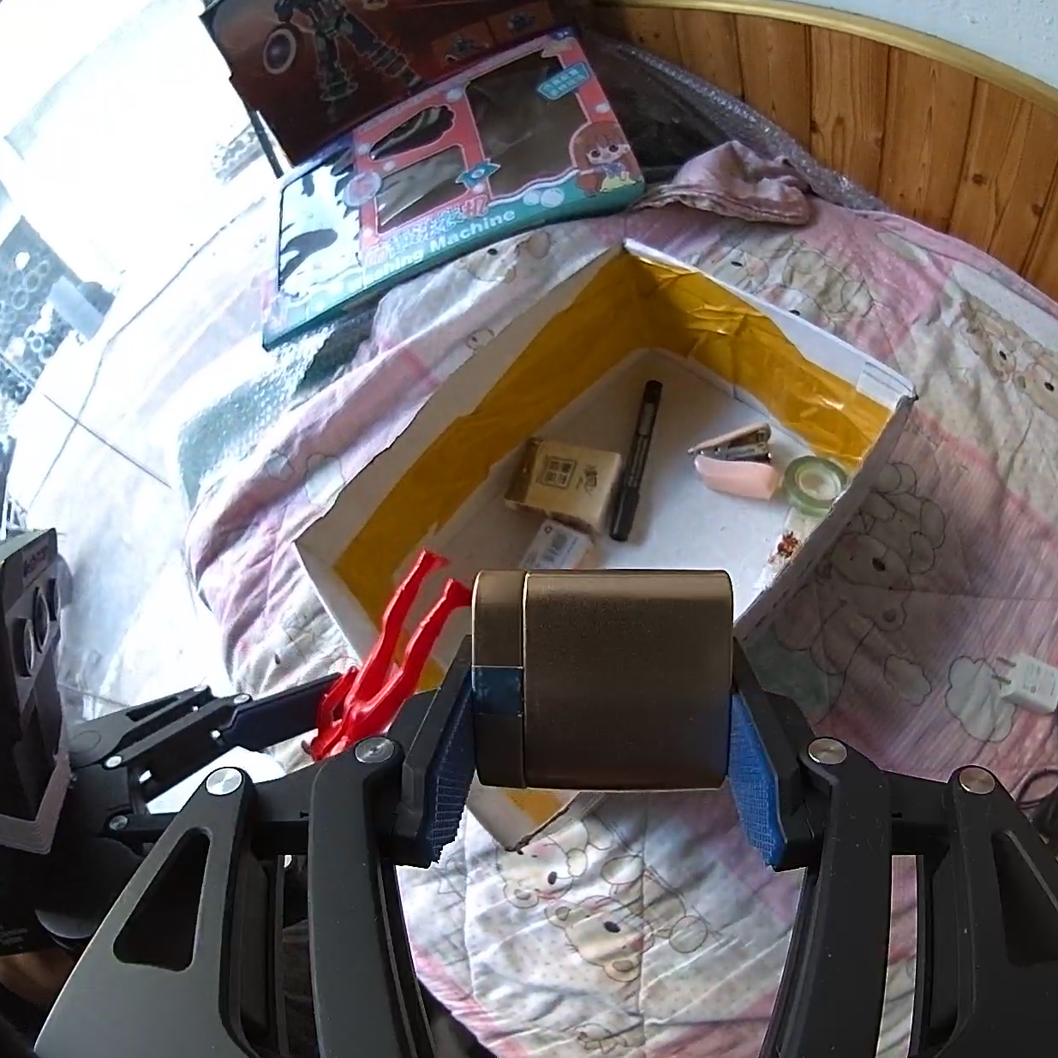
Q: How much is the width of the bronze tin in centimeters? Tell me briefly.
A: The bronze tin has a width of 5.1 cm.
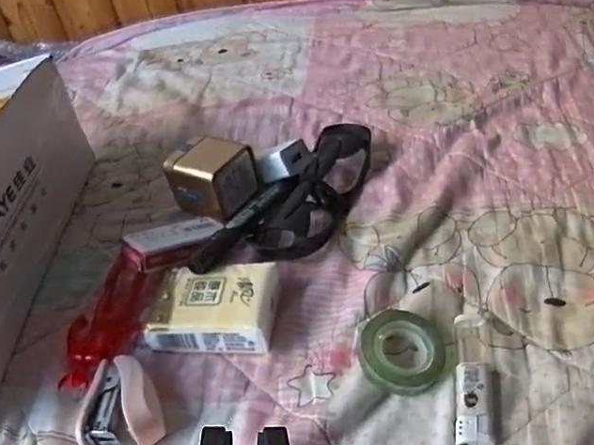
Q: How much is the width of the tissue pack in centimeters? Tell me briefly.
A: The tissue pack has a width of 5.0 cm.
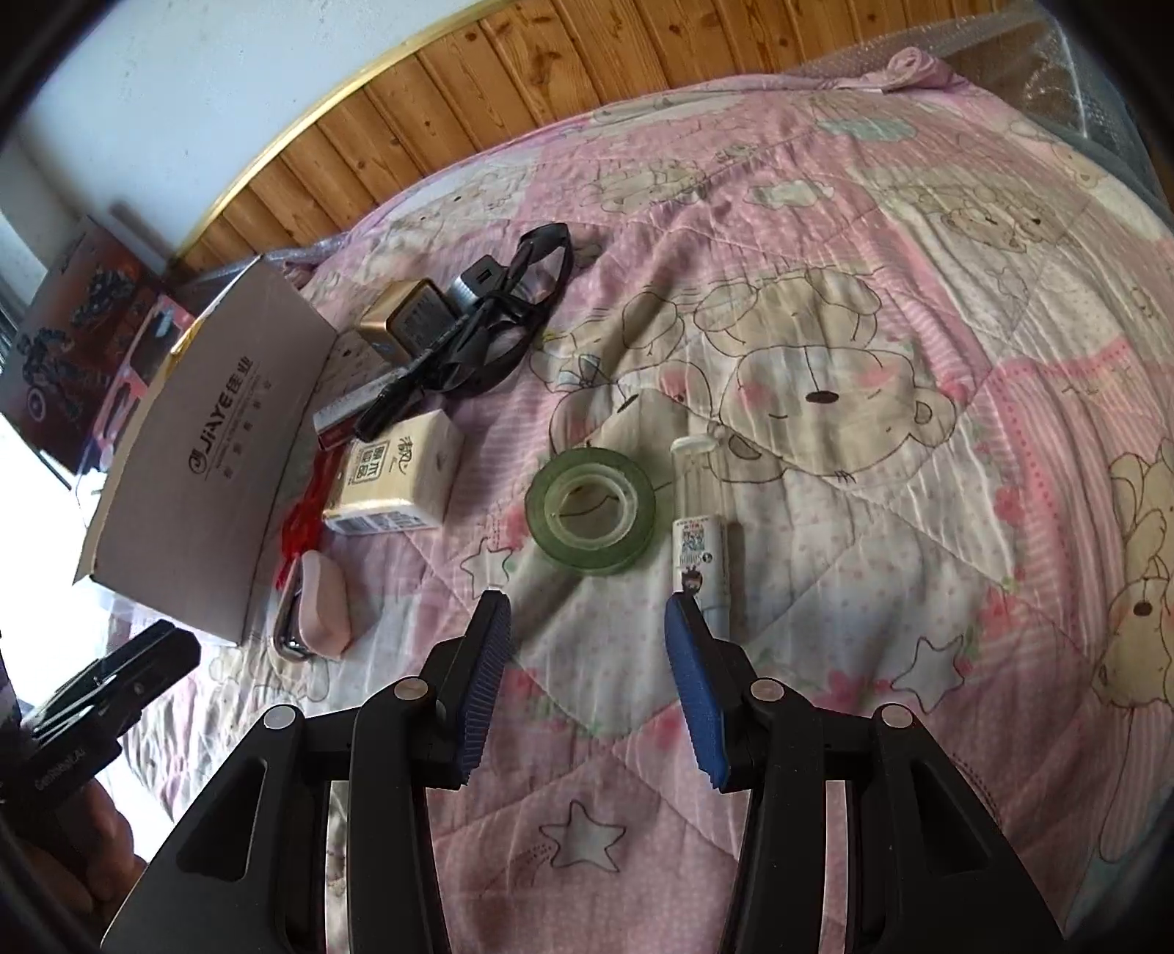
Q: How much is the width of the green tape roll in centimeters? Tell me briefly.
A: The green tape roll has a width of 5.1 cm.
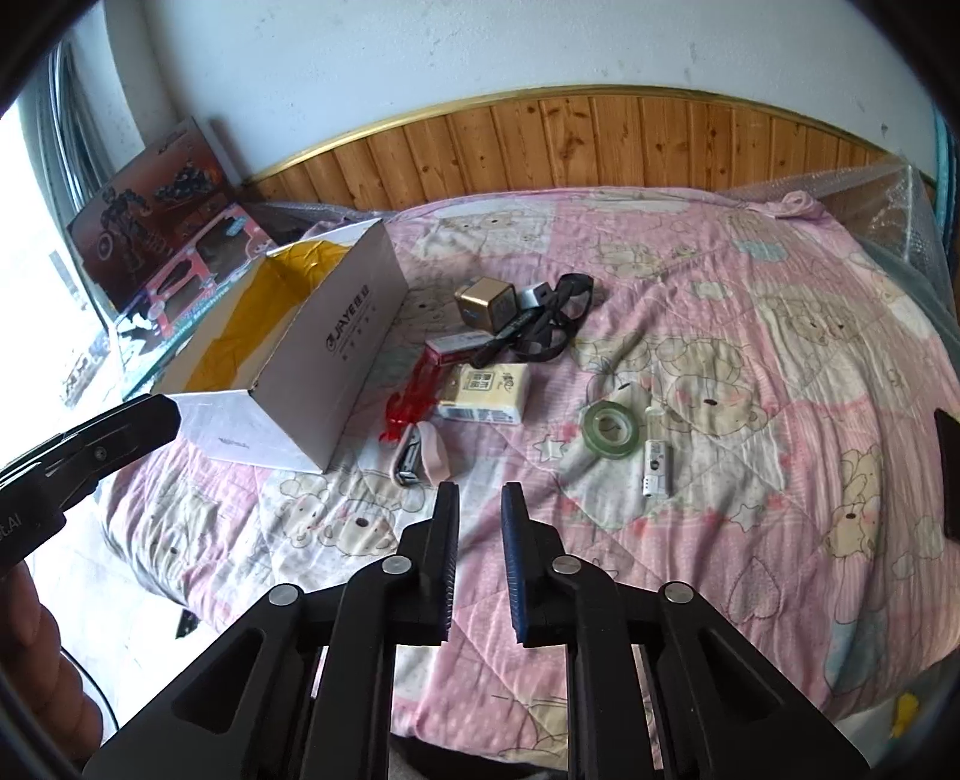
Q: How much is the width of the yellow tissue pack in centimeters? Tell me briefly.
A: The yellow tissue pack has a width of 5.0 cm.
